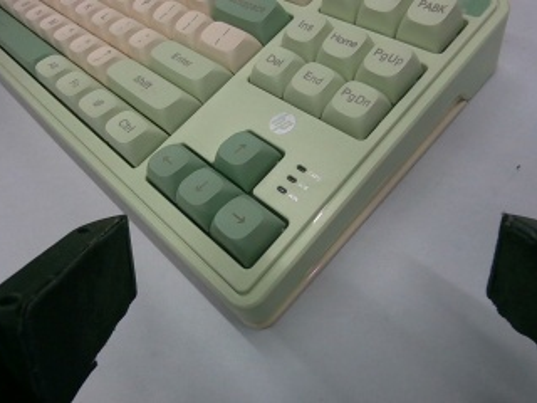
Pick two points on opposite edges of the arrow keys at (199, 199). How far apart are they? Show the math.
Physical size ≈ 1.6 cm
Endpoints: (188, 212), (221, 177)
Size in the image = √((221 - 188)² + (212 - 177)²) = 48 px
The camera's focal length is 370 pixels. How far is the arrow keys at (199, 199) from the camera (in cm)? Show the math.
Depth = focal length × physical size / size in the image = 370 × 1.6 / 48 = 12.3 cm
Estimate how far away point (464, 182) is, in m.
0.135
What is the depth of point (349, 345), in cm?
11.4
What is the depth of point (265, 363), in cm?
11.6
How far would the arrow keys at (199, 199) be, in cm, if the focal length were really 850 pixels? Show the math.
Depth = focal length × physical size / size in the image = 850 × 1.6 / 48 = 28.3 cm
